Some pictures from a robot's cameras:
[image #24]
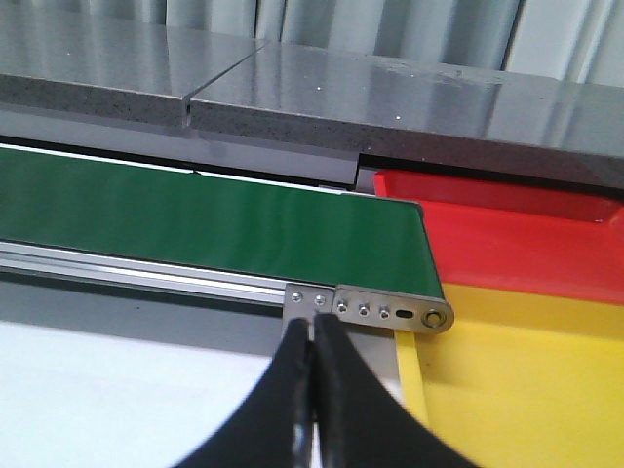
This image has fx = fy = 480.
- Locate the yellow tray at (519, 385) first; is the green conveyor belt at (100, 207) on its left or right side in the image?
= left
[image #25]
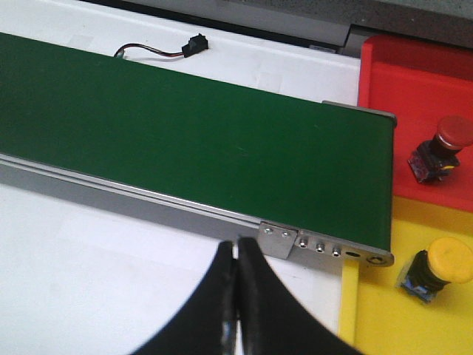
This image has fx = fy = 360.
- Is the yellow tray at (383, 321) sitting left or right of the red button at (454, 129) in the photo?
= left
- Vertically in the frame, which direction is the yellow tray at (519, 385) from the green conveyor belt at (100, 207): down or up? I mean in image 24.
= down
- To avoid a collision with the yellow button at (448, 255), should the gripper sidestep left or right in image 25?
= left
